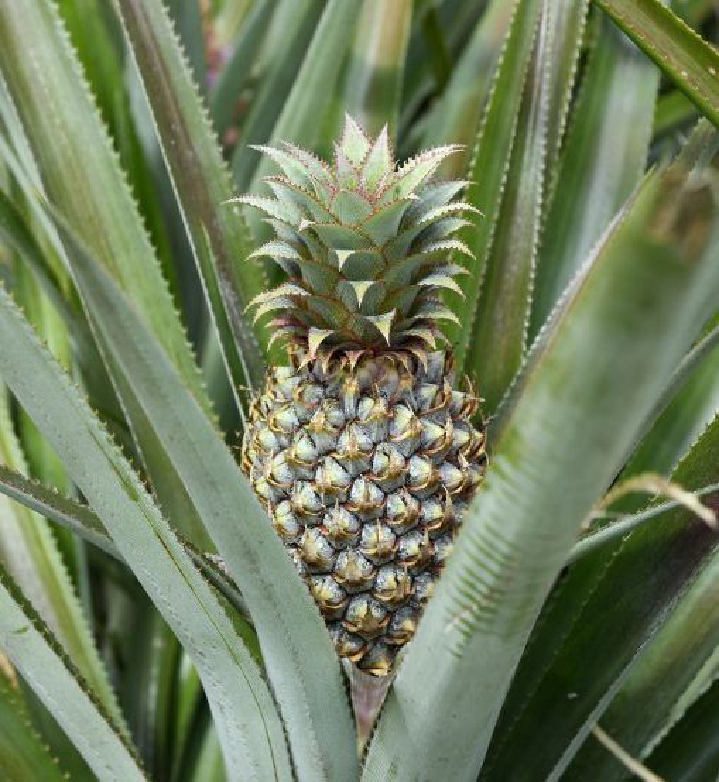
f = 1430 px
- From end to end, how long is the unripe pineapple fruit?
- It comes to about 26 cm.
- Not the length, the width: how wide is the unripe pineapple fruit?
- Around 10 cm across.
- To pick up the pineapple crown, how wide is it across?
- Around 11 cm across.
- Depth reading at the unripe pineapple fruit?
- 67 cm, roughly.
